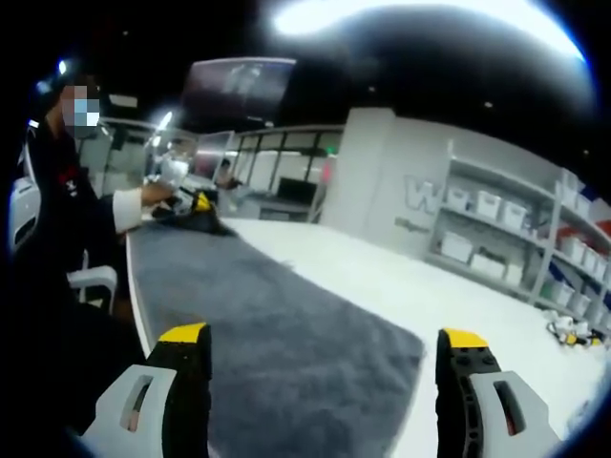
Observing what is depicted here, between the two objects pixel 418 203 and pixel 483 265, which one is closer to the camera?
pixel 483 265

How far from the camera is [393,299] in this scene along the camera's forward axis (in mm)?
441

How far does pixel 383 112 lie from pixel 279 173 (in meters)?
2.901

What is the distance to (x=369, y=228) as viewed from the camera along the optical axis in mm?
2964

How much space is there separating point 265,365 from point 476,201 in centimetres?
232.7

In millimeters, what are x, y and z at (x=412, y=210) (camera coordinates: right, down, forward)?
(1332, -382, 2608)

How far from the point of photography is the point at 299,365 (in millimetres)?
189

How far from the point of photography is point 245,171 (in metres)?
5.423

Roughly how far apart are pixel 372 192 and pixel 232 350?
286.9cm

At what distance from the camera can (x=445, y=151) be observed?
2320 mm

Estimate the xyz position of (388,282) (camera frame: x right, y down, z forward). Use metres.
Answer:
(0.202, 0.130, 0.550)

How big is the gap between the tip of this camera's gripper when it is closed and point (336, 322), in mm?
184

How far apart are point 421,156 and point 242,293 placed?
3.036 metres

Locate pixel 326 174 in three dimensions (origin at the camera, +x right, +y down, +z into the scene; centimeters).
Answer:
(12.9, -97.5, 300.9)

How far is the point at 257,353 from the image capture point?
190 millimetres

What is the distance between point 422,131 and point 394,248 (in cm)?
186.7

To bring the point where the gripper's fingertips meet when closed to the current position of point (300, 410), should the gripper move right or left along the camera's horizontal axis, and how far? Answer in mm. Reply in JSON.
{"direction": "left", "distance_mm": 27}

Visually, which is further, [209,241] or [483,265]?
[483,265]

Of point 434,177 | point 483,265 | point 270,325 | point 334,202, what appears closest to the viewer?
point 270,325

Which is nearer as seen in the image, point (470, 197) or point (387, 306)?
point (387, 306)

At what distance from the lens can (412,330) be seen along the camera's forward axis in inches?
12.24

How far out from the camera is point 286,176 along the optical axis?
180.08 inches

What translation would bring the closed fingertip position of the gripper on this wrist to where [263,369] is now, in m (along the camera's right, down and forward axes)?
(-0.066, 0.079, 0.042)

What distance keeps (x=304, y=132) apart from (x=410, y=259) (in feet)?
14.072

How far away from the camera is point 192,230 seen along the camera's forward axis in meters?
0.526

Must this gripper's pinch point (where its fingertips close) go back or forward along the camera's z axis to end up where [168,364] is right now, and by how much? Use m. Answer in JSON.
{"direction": "back", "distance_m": 0.070}

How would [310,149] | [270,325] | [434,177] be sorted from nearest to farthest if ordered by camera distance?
[270,325] < [434,177] < [310,149]
